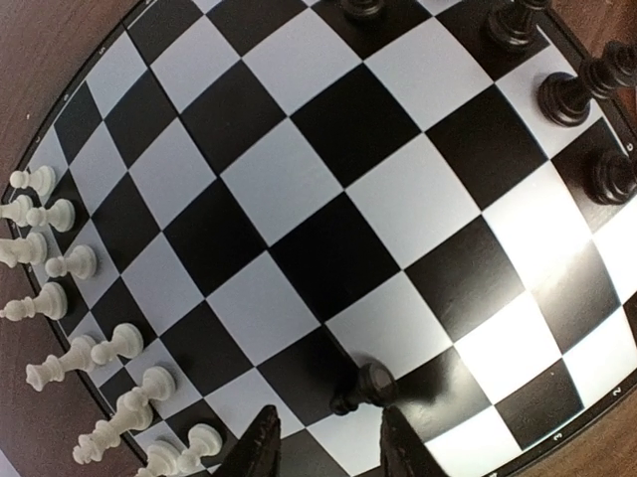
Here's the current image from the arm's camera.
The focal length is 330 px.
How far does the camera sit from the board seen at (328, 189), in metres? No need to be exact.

Approximately 0.11 metres.

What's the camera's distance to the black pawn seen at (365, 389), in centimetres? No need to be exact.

The black pawn seen at (365, 389) sits about 10 centimetres away.

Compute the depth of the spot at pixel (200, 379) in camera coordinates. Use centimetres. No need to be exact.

It's about 12 centimetres away.

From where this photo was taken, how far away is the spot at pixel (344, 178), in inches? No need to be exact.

I'd say 4 inches.

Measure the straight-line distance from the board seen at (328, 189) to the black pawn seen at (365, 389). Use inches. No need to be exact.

3 inches

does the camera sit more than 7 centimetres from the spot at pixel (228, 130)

Yes

